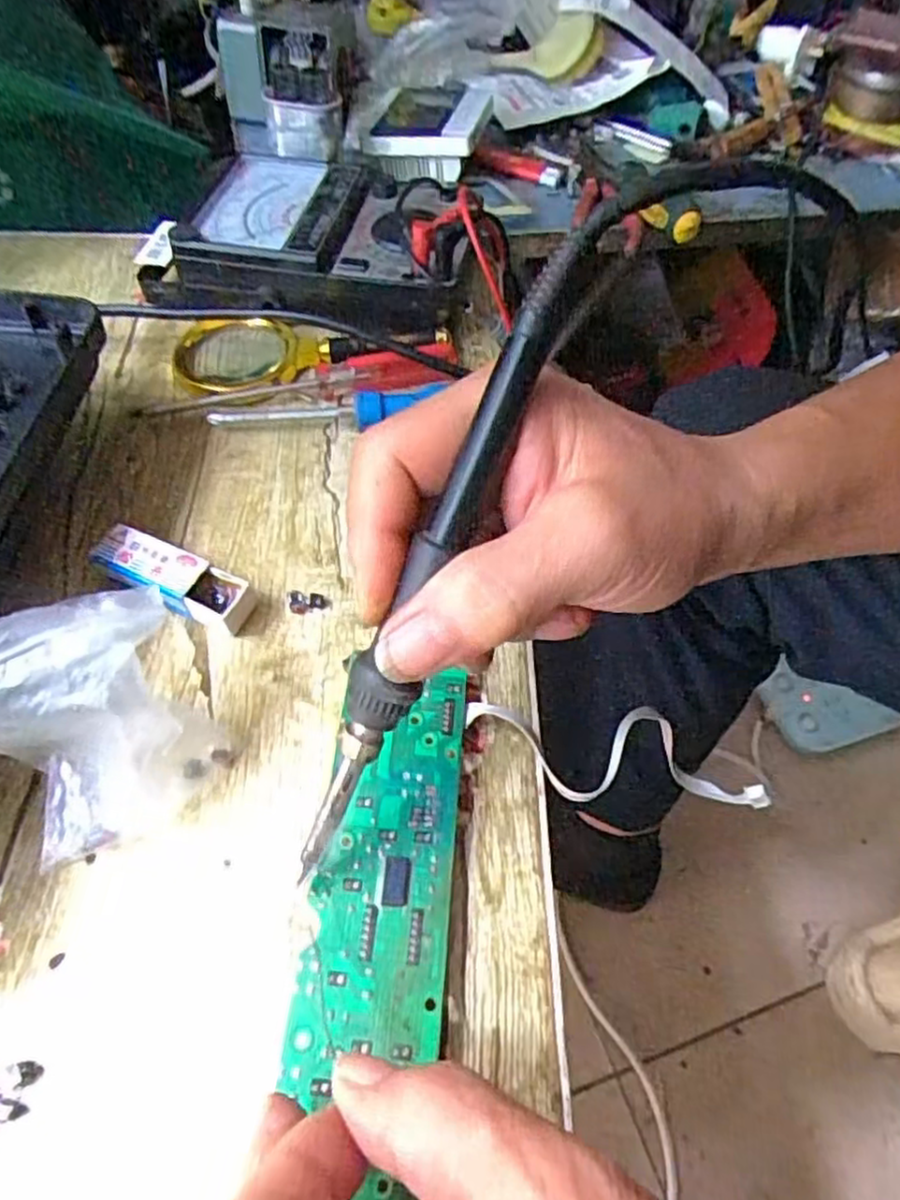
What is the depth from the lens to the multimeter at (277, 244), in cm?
43.6
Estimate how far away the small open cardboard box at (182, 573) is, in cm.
30.9
